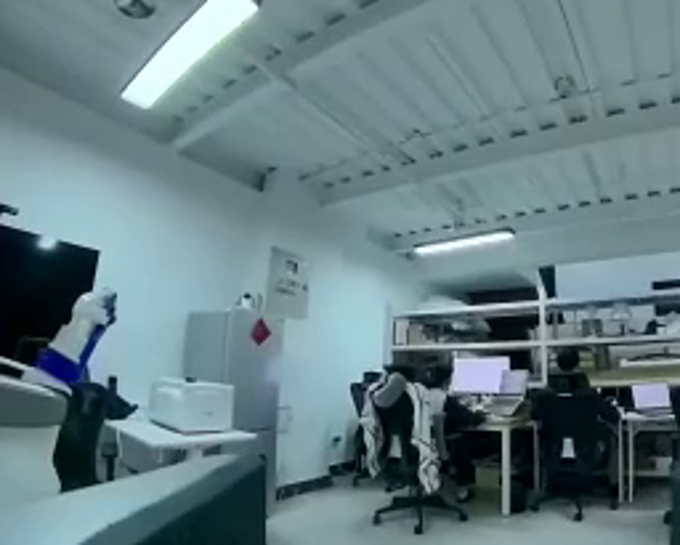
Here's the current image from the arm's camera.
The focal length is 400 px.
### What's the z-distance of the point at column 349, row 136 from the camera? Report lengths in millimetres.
2866mm

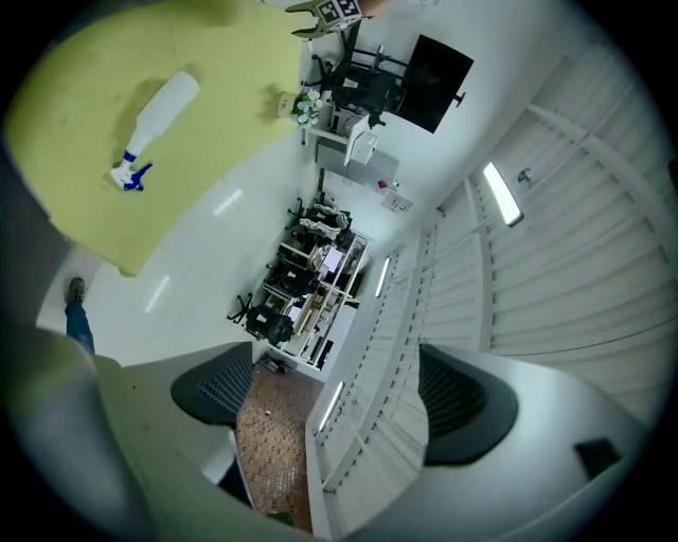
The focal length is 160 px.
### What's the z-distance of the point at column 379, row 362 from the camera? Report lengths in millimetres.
2783mm

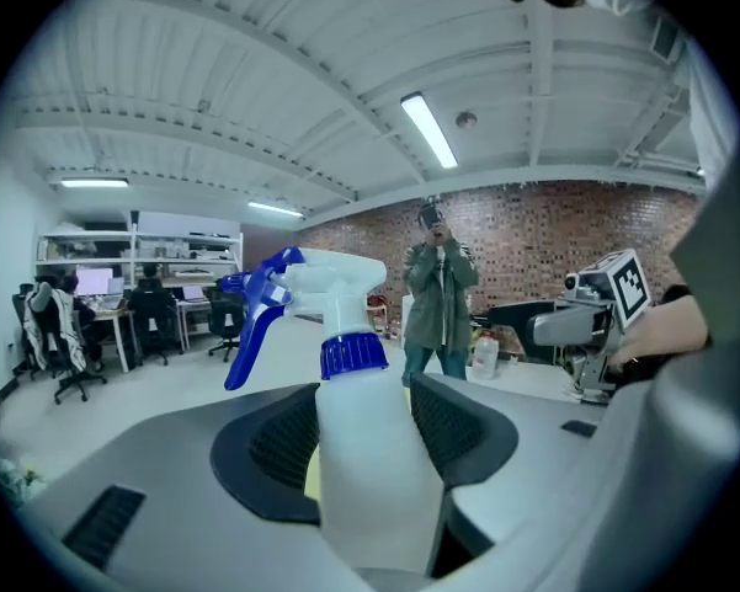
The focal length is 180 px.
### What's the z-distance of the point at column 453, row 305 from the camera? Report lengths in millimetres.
929mm

